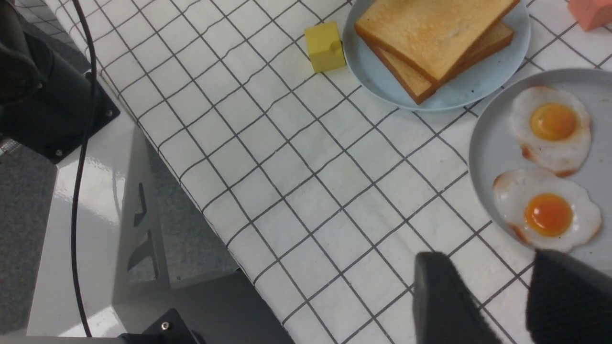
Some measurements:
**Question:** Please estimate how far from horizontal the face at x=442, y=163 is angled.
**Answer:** 0°

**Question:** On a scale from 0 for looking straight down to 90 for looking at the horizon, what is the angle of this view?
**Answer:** 25°

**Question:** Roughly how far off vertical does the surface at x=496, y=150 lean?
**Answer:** 88°

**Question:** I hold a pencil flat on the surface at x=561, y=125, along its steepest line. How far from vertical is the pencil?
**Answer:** 76°

